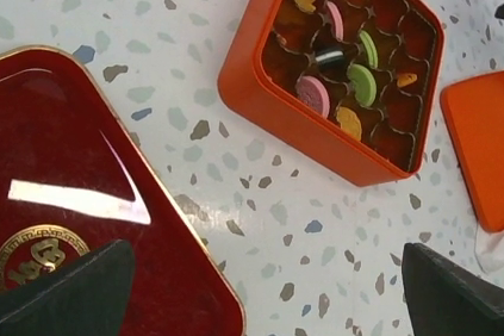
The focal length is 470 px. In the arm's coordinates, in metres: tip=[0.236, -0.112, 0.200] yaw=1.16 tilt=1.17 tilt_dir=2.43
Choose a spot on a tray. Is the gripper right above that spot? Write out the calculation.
Tray: pixel (26, 174)
Spot straight below the gripper: (109, 268)
Error right in the picture: about -0.054 m
Error up in the picture: about 0.054 m
Picture right, in the arm's axes = (cos(yaw), sin(yaw)) = (cos(1.16), sin(1.16)) = (0.399, 0.917)
Picture up, in the arm's axes = (-sin(yaw), cos(yaw)) = (-0.917, 0.399)
Move = error right * picture right + error up * picture up = -0.054 * (0.399, 0.917) + 0.054 * (-0.917, 0.399) = (-0.071, -0.028) m
New position = tip + move = (0.236, -0.112) + (-0.071, -0.028) = (0.165, -0.140) m
Length of the move = sqrt((-0.071)^2 + (-0.028)^2) = 0.076 m
Lined up (within 0.02 m)? 0.076 >= 0.02, so no
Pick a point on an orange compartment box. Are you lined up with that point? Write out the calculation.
Orange compartment box: pixel (278, 41)
Spot straight below the gripper: (109, 268)
Error right in the picture: about 0.102 m
Error up in the picture: about 0.176 m
Picture right, in the arm's axes = (cos(yaw), sin(yaw)) = (cos(1.16), sin(1.16)) = (0.399, 0.917)
Picture up, in the arm's axes = (-sin(yaw), cos(yaw)) = (-0.917, 0.399)
Move = error right * picture right + error up * picture up = 0.102 * (0.399, 0.917) + 0.176 * (-0.917, 0.399) = (-0.121, 0.164) m
New position = tip + move = (0.236, -0.112) + (-0.121, 0.164) = (0.115, 0.052) m
Length of the move = sqrt((-0.121)^2 + 0.164^2) = 0.204 m
Lined up (within 0.02 m)? 0.204 >= 0.02, so no
